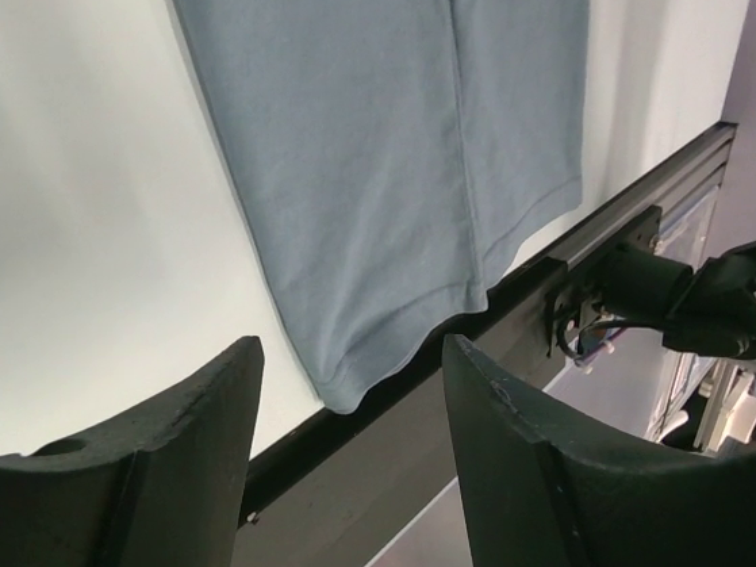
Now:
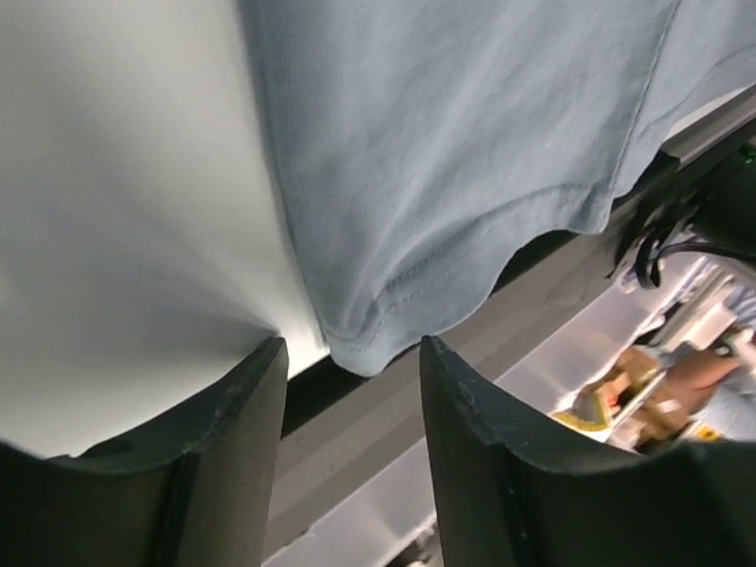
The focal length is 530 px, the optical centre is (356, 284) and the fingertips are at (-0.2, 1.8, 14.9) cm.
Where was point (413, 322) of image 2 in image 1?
[365, 373]
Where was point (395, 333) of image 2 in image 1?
[356, 381]
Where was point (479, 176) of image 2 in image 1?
[381, 284]
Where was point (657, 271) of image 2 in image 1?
[580, 344]
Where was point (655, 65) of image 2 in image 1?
[471, 211]
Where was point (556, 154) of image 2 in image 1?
[433, 267]
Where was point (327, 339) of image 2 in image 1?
[318, 390]
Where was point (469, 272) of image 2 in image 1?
[396, 340]
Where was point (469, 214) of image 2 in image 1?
[389, 308]
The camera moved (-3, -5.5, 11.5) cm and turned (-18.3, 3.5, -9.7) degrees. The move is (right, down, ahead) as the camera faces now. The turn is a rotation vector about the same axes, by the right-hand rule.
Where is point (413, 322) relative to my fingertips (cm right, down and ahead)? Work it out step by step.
In image 1: (365, 373)
Lens distortion: small
With the camera's turn undone = (365, 373) rotated by (18.3, -3.5, 9.7) degrees = (332, 200)
Shift in y = 200 - 322 = -122 px
Pixels from centre = 200 - 284 = -84 px
Depth = (focal length * move down - pixels from centre * move ahead) / shift = (530 * (-5.5) - (-84) * 11.5) / (-122) = (-2915 - (-966)) / (-122) = -1949 / (-122) = 16.0 cm
Right of the camera = (x - centre x) * depth / focal length = (413 - 356) * 16.0 / 530 = 1.7 cm
Down from the camera = (y - centre y) * depth / focal length = (322 - 284) * 16.0 / 530 = 1.1 cm
From the fingertips = (right, down, depth) - fingertips = (1.7, 1.1, 16.0) - (-0.2, 1.8, 14.9) = (1.9, -0.7, 1.1) cm
Between the fingers? maybe
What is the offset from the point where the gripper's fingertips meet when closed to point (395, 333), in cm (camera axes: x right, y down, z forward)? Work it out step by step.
In image 1: (356, 381)
Lens distortion: small
With the camera's turn undone = (356, 381) rotated by (18.3, -3.5, 9.7) degrees = (322, 207)
Shift in y = 207 - 333 = -126 px
Pixels from centre = 207 - 284 = -77 px
Depth = (focal length * move down - pixels from centre * move ahead) / shift = (530 * (-5.5) - (-77) * 11.5) / (-126) = (-2915 - (-885.5)) / (-126) = -2029.5 / (-126) = 16.1 cm
Right of the camera = (x - centre x) * depth / focal length = (395 - 356) * 16.1 / 530 = 1.2 cm
Down from the camera = (y - centre y) * depth / focal length = (333 - 284) * 16.1 / 530 = 1.5 cm
From the fingertips = (right, down, depth) - fingertips = (1.2, 1.5, 16.1) - (-0.2, 1.8, 14.9) = (1.4, -0.3, 1.2) cm
Between the fingers? maybe
